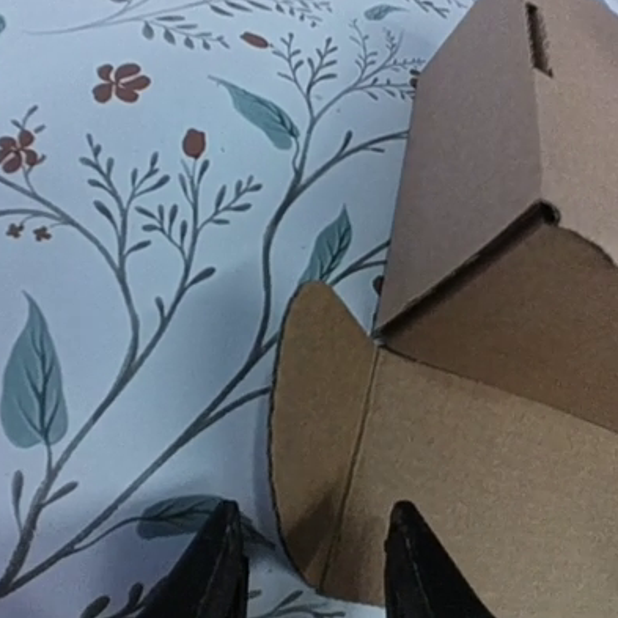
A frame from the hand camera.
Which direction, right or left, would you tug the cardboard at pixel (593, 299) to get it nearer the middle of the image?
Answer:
Left
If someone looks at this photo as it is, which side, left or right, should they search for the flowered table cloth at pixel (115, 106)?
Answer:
Left
